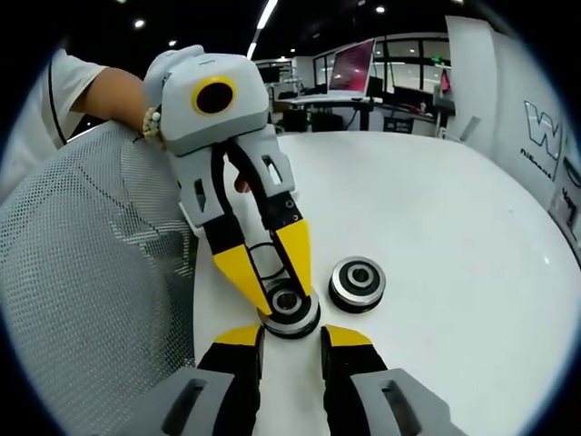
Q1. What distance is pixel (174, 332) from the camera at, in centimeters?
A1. 12.7 cm.

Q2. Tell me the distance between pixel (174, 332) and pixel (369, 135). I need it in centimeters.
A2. 60.8 cm.

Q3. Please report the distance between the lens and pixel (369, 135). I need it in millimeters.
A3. 485 mm.

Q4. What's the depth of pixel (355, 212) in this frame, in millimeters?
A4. 216 mm.

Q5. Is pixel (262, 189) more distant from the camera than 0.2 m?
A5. Nope.

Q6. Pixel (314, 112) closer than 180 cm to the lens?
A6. Nope.

